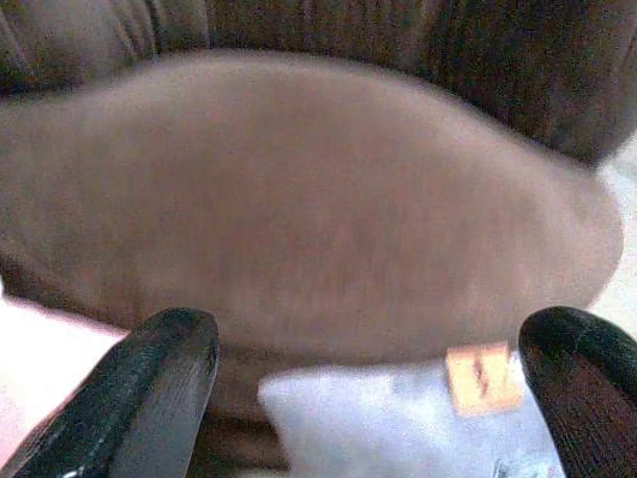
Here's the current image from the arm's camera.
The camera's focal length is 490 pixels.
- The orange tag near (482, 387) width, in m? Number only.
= 0.048
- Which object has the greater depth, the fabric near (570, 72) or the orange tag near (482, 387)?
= fabric
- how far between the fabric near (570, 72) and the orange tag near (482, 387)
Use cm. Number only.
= 47.7
